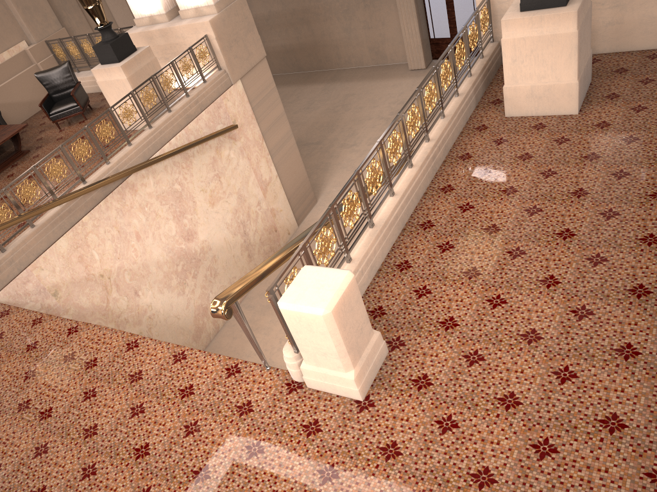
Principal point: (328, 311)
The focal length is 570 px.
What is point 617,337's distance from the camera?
3.54 metres

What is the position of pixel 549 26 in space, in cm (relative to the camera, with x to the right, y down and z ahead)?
(198, -255, 507)

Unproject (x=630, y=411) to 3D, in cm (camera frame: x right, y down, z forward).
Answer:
(169, 57, 317)

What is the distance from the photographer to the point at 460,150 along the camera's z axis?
18.4ft

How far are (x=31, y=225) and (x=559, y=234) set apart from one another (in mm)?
5677

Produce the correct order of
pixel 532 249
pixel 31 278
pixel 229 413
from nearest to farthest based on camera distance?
pixel 229 413 → pixel 532 249 → pixel 31 278

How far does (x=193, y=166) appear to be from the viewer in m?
8.42

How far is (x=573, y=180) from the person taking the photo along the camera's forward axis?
4773mm

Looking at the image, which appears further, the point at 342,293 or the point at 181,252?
the point at 181,252

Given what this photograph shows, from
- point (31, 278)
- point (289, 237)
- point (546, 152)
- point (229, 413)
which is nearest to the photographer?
point (229, 413)

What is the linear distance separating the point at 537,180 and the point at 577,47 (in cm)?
132

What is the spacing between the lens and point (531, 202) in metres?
4.73

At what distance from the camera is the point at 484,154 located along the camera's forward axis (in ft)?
17.9

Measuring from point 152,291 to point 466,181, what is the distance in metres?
4.85

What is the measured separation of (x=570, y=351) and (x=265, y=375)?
2.09 m

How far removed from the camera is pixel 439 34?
46.5 ft

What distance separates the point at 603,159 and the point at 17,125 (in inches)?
340

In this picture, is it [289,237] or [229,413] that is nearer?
[229,413]

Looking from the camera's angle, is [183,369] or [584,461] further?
[183,369]

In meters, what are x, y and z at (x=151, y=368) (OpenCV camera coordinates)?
(-1.44, 0.47, 4.59)

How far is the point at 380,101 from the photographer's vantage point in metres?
14.0

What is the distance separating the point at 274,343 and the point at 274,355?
0.25m

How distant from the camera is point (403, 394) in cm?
369
